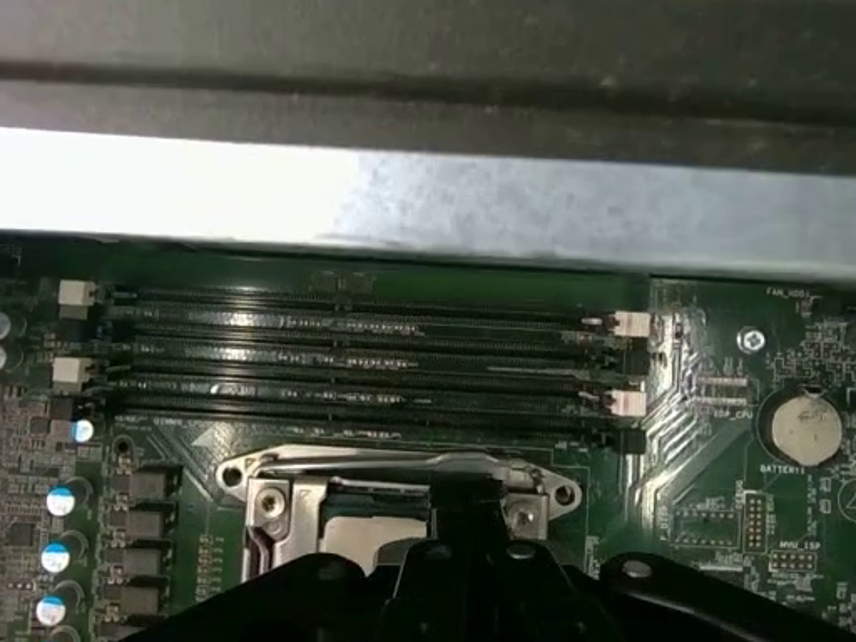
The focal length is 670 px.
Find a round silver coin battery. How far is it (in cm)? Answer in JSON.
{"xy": [805, 430], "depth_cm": 18.3}
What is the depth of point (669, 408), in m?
0.189
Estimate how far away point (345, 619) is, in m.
0.096
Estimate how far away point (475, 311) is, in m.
0.189
